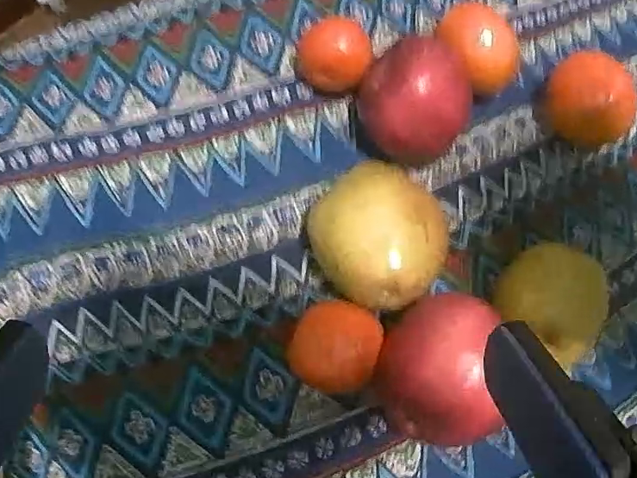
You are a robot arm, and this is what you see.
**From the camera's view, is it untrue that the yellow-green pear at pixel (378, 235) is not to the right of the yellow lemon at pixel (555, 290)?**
no

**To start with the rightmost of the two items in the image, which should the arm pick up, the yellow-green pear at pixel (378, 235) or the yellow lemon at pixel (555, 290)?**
the yellow lemon

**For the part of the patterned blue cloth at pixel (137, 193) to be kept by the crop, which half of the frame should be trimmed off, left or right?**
right

